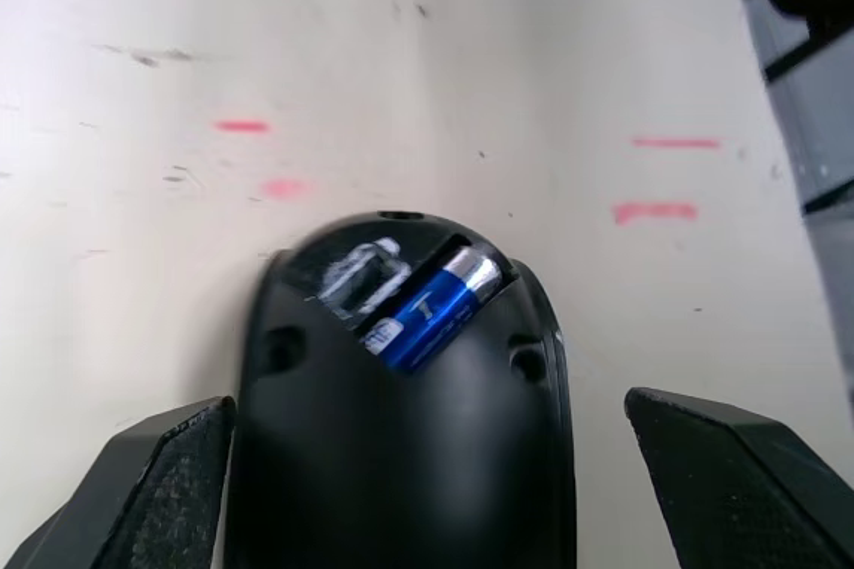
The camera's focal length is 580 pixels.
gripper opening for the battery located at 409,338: 1.0 centimetres.
